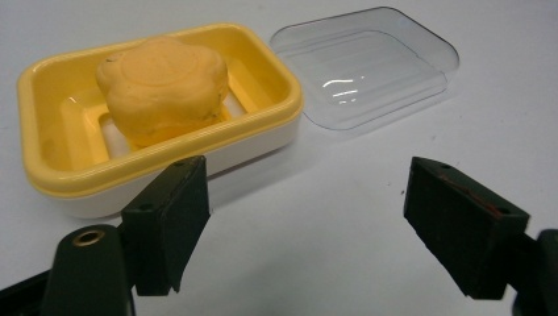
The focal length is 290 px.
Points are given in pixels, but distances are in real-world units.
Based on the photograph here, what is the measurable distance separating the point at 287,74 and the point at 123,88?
0.082 meters

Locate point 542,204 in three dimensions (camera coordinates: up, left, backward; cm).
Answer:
(-2.7, -15.2, -16.3)

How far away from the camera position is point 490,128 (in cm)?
19.9

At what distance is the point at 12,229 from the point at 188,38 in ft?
0.444

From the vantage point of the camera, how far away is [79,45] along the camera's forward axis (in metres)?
0.219

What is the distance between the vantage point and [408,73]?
231 millimetres

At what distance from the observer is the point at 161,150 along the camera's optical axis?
4.74 inches

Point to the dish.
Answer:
(163, 163)

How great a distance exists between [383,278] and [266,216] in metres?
0.062

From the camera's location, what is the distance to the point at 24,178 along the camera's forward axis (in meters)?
0.147

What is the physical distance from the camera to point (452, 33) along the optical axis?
0.912 feet

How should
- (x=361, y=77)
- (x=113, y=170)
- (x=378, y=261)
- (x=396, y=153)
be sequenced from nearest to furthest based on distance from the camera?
(x=113, y=170) < (x=378, y=261) < (x=396, y=153) < (x=361, y=77)

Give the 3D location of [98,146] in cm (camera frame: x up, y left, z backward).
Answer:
(0.6, 9.7, -15.2)

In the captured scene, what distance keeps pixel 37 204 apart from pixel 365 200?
16.6cm

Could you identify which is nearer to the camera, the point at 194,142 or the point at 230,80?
the point at 194,142

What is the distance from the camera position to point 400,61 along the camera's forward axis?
0.241 meters

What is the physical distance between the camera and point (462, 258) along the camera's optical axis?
2.84 inches

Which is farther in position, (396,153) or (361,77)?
(361,77)
